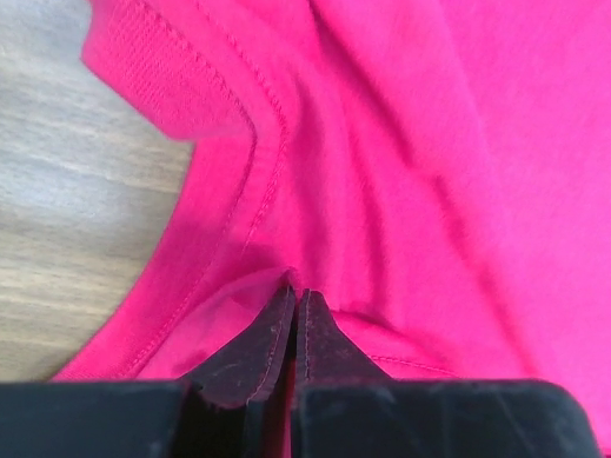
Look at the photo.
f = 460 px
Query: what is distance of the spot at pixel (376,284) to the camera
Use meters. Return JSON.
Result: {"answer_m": 0.182}
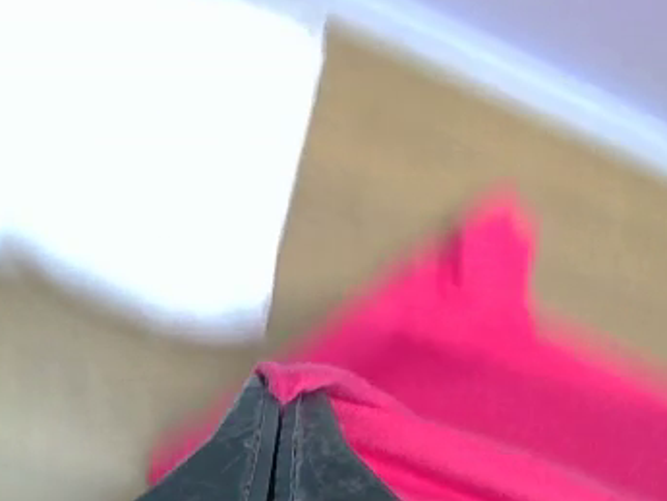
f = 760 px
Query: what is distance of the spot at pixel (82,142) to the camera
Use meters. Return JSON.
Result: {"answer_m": 0.445}
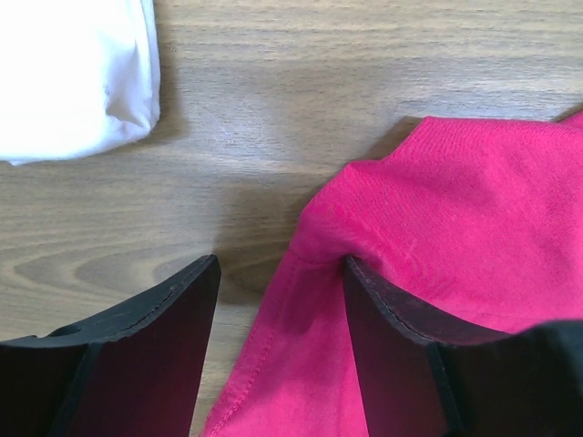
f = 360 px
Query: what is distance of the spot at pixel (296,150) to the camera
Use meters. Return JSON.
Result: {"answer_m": 0.141}
